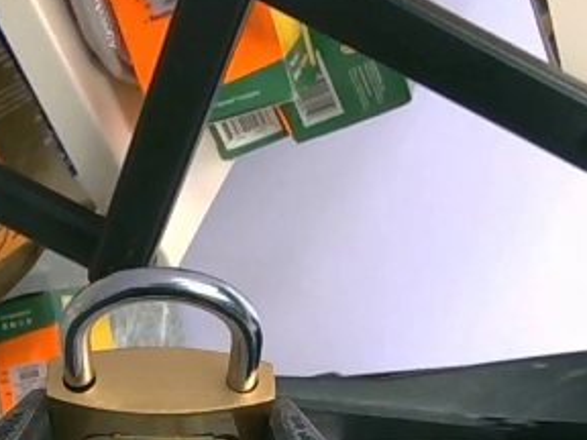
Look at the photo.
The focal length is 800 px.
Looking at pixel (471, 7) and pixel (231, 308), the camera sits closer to pixel (231, 308).
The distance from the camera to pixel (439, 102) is 33 inches.
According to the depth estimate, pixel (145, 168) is 13 inches from the camera.
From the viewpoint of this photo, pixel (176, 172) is 13 inches away.
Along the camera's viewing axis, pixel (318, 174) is 35 inches out.
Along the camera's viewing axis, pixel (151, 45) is 14 inches out.
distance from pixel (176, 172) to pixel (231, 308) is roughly 8 inches
